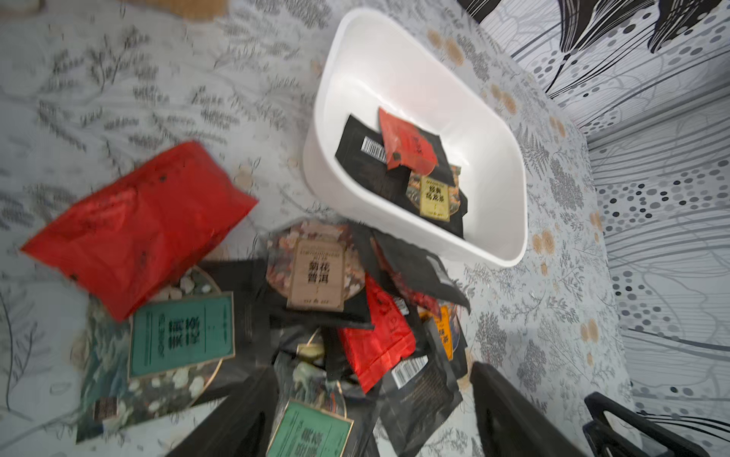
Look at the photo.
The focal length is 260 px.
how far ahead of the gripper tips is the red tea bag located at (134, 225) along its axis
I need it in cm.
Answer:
6.1 cm.
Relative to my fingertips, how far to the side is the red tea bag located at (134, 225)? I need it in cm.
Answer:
12.5 cm to the left.
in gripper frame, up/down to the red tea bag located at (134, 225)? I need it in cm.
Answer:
2.8 cm up.
